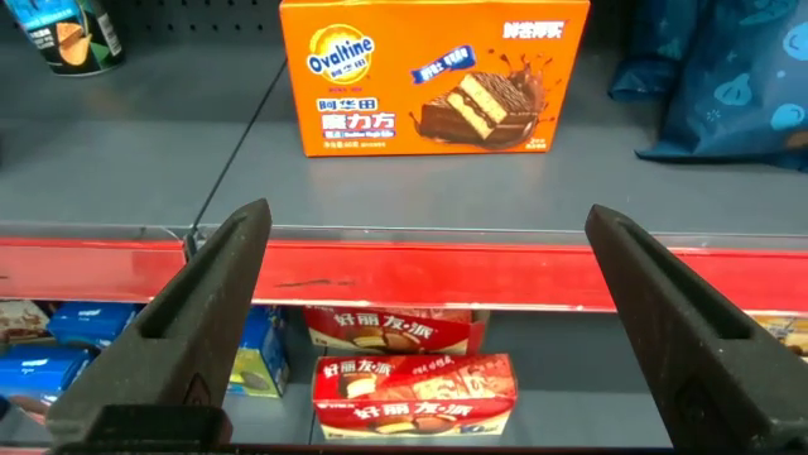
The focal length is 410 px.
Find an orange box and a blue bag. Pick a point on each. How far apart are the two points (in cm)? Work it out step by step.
Orange box: pixel (434, 76), depth ≈ 25.3 cm
Blue bag: pixel (720, 70), depth ≈ 25.3 cm
Difference in the image plane ≈ 17.7 cm
Depth difference = 25.3 − 25.3 = 0.0 cm
Straight-line distance = √(difference in the image plane² + depth difference²) = √(17.7² + 0.0²) = 17.7 cm
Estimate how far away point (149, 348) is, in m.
0.072
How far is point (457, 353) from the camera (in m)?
0.567
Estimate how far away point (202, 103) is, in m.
0.353
